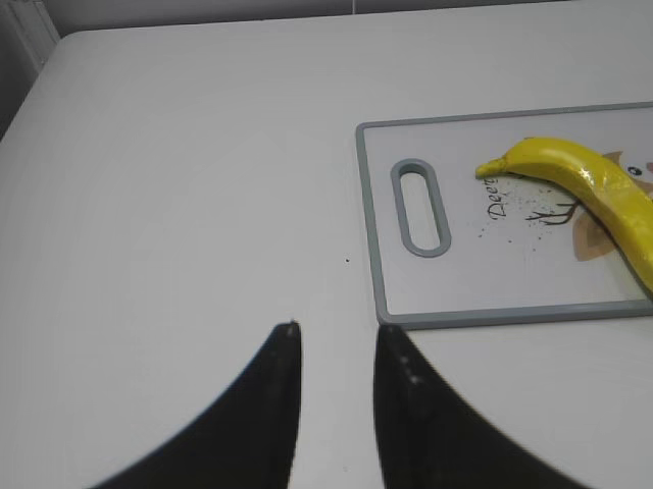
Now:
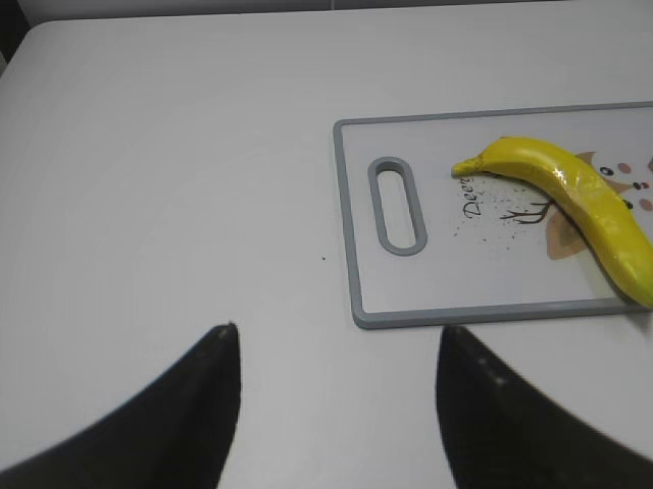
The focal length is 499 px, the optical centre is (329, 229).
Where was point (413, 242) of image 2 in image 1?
[437, 244]
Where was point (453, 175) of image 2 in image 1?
[477, 177]
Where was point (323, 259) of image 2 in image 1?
[347, 261]
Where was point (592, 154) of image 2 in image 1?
[619, 154]
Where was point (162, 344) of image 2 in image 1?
[190, 345]
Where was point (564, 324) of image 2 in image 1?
[593, 326]
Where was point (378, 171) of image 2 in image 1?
[400, 173]
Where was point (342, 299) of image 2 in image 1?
[366, 300]
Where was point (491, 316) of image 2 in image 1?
[517, 318]
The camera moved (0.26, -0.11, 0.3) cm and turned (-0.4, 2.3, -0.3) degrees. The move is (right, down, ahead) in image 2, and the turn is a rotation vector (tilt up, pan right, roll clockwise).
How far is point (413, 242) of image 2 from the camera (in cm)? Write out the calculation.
Match in image 1: (437, 244)
Lens distortion: small
With the camera's turn undone = (437, 244) rotated by (0.4, -2.3, 0.3) degrees = (416, 241)
Shift in x = 416 - 413 = 3 px, too small to triangulate
Estimated depth ≈ 41.0 cm
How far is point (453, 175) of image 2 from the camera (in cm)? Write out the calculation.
Match in image 1: (477, 177)
Lens distortion: small
With the camera's turn undone = (477, 177) rotated by (0.4, -2.3, 0.3) degrees = (456, 175)
Shift in x = 456 - 453 = 3 px, too small to triangulate
Estimated depth ≈ 45.4 cm
